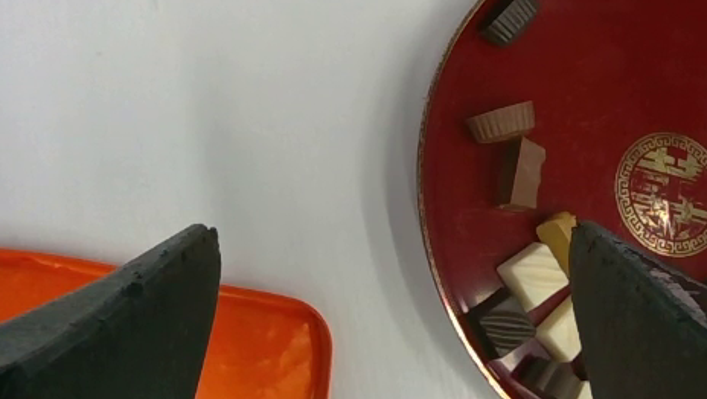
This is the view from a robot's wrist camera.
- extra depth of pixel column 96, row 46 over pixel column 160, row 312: 8.4 inches
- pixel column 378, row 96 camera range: 13.5 inches
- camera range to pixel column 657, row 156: 14.0 inches
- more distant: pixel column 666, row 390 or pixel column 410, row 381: pixel column 410, row 381
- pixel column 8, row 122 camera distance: 12.5 inches
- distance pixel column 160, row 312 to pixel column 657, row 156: 12.5 inches
